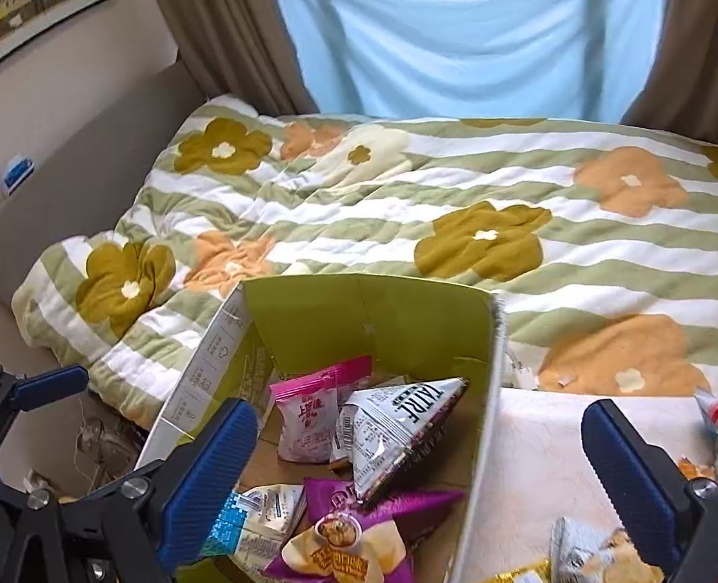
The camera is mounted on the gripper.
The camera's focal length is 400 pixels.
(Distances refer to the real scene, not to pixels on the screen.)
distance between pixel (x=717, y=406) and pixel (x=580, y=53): 126.3 cm.
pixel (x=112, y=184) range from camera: 105.9 cm.
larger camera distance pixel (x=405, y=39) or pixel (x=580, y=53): Pixel (x=405, y=39).
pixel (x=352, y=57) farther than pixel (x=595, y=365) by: 78.2 cm.
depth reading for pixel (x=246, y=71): 127.3 cm.
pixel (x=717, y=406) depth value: 23.3 cm.
